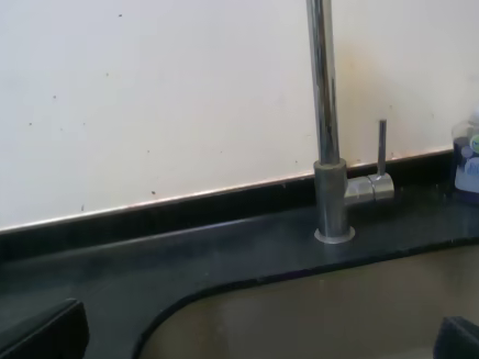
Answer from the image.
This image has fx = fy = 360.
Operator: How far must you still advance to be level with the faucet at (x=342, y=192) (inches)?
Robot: roughly 12.3 inches
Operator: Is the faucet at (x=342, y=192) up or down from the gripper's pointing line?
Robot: down
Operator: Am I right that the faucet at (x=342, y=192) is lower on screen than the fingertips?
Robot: no
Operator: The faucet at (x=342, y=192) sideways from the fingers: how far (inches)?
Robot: 3.6 inches right
